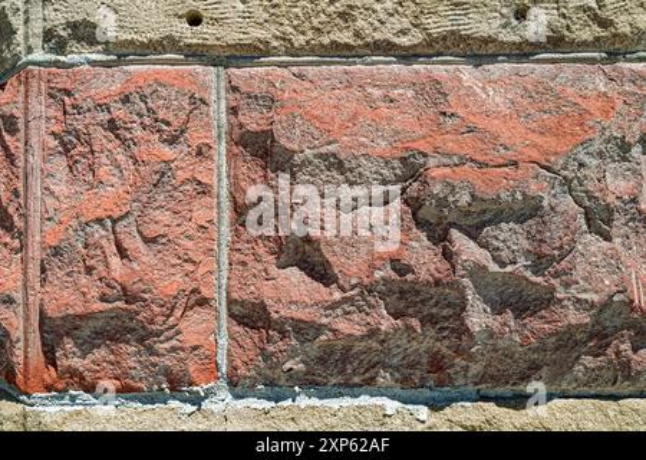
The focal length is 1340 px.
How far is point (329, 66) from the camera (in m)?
1.28
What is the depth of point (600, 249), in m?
1.26
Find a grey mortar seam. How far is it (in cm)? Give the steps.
Position in the image: (221, 222)
Edges: (218, 66), (224, 383)
Span in pixels = √((224 − 218)² + (383 − 66)²) = 317 px
True span ≈ 30.0 cm
Depth = focal length × true span / span in pixels = 1340 × 30.0 / 317 = 126.8 cm
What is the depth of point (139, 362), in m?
1.27
